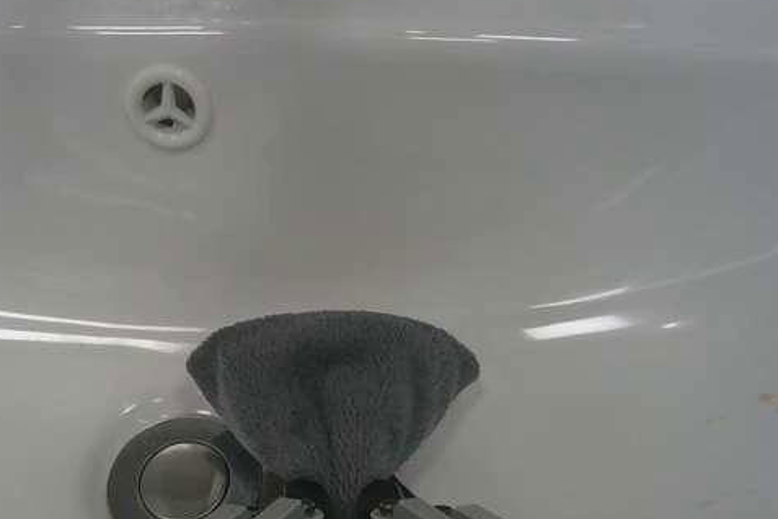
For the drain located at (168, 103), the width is 3 cm.
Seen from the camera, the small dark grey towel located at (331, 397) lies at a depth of 18 cm.
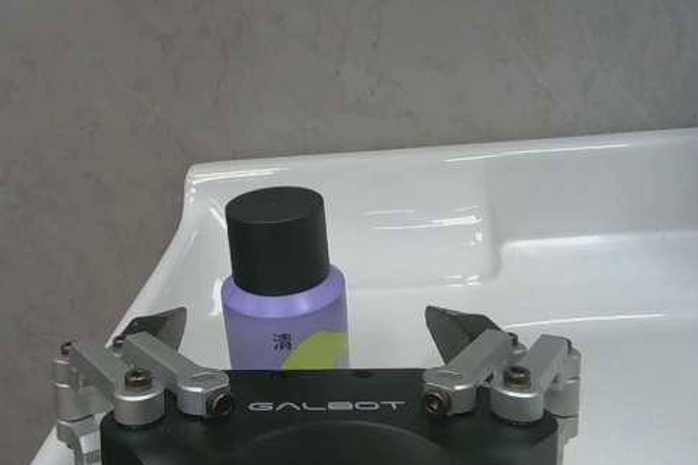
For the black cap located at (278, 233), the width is 3 cm.
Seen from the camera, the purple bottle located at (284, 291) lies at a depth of 18 cm.
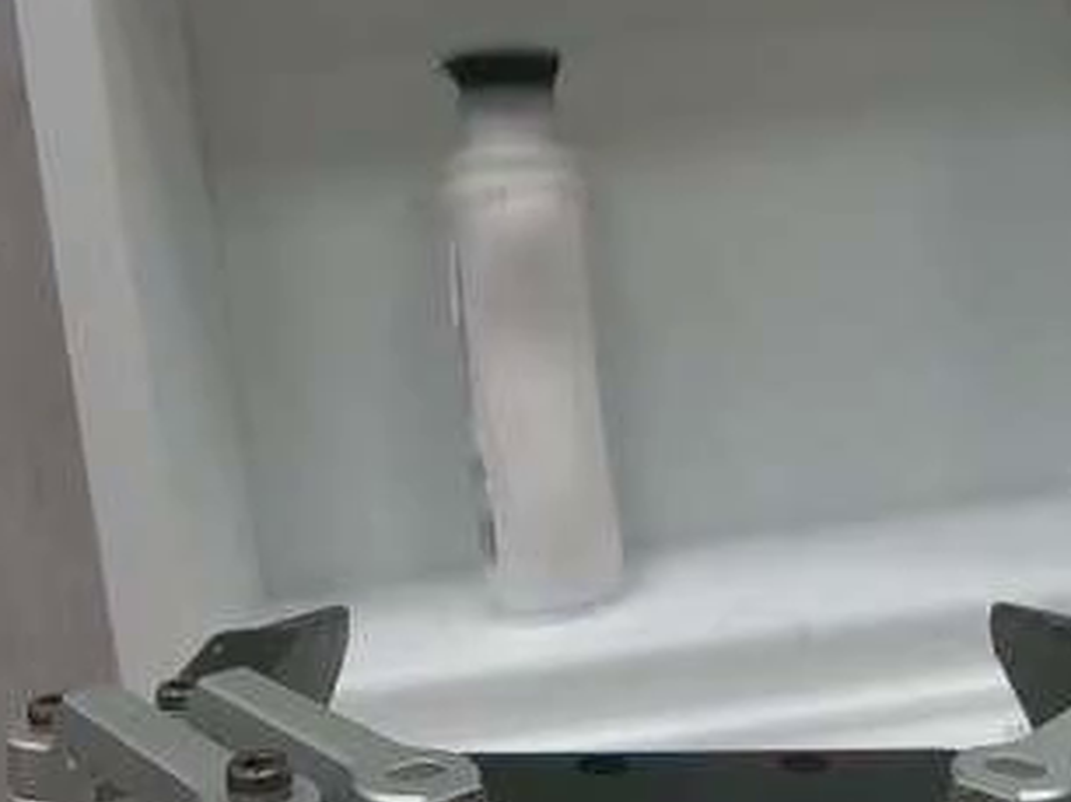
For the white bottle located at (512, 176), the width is 3 cm.
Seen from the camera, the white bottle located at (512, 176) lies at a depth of 35 cm.
